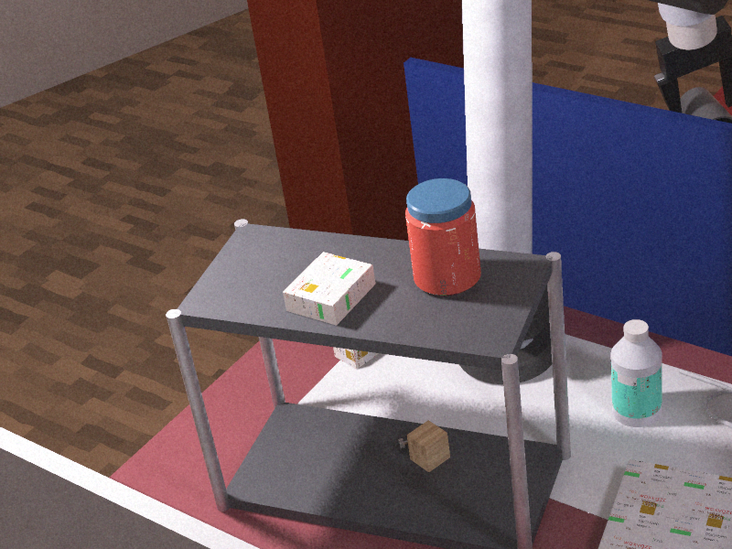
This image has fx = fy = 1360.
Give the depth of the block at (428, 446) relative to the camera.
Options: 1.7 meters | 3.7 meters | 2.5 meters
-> 1.7 meters
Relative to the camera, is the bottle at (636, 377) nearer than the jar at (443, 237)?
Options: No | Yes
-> No
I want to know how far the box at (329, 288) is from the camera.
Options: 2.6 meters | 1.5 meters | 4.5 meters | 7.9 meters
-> 1.5 meters
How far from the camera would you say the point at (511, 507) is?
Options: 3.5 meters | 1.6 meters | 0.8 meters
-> 1.6 meters
